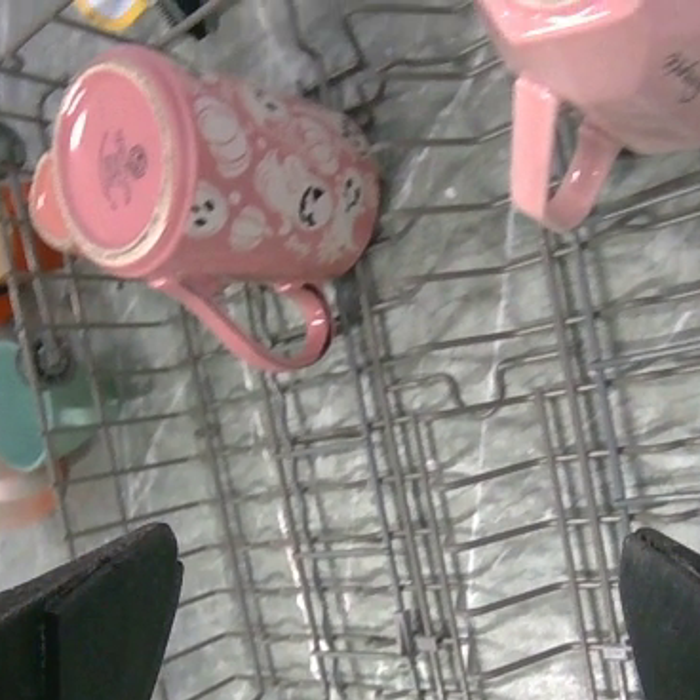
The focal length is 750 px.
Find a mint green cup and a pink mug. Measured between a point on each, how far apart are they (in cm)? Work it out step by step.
Mint green cup: pixel (8, 413), depth ~ 52.1 cm
Pink mug: pixel (191, 181), depth ~ 27.1 cm
Difference in the image plane ~ 22.0 cm
Depth difference = 52.1 - 27.1 = 25.0 cm
Total distance = sqrt(difference in the image plane**2 + depth difference**2) = sqrt(22.0**2 + 25.0**2) = 33.3 cm
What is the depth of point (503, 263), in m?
0.338
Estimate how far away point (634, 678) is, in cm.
33.5
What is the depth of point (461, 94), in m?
0.335
